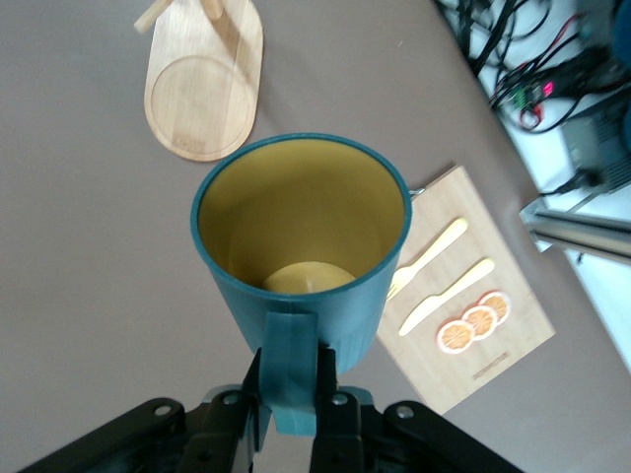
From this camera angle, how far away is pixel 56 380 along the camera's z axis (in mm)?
535

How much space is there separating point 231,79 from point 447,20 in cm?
30.3

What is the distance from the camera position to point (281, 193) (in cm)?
19.0

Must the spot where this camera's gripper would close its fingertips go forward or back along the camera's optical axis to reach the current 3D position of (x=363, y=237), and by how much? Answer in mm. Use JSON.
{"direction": "forward", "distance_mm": 37}

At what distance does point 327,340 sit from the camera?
153 mm

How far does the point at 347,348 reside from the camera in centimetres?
16.6

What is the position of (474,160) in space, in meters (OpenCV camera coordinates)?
(0.229, -0.119, 0.560)

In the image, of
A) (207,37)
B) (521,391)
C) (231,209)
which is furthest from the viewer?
(521,391)

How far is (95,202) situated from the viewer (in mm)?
497

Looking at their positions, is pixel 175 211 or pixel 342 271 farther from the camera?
pixel 175 211

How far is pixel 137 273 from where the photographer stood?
0.52 metres

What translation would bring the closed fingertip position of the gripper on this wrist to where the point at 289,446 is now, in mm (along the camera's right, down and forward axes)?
(-37, 268, 445)

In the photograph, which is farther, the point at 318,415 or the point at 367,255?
the point at 367,255

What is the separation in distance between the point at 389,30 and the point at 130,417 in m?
0.54

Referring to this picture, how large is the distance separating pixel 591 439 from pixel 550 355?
0.21m

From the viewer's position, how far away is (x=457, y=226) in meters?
0.55

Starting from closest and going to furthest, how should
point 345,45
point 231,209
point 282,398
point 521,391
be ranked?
point 282,398 < point 231,209 < point 345,45 < point 521,391

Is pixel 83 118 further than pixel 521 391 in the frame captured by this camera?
No

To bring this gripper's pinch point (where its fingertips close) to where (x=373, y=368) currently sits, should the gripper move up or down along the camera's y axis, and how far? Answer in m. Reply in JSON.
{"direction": "down", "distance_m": 0.139}

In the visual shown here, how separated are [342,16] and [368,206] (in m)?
0.42

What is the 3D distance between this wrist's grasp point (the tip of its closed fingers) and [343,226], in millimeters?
84

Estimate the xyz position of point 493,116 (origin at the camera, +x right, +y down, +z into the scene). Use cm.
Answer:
(25.4, -18.0, 55.1)

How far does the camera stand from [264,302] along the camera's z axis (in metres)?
0.13

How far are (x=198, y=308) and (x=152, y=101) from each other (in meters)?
0.28

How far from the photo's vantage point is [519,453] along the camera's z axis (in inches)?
26.60

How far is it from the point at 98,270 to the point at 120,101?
0.22 meters

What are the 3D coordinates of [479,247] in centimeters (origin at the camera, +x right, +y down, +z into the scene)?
(24.1, 1.0, 57.1)
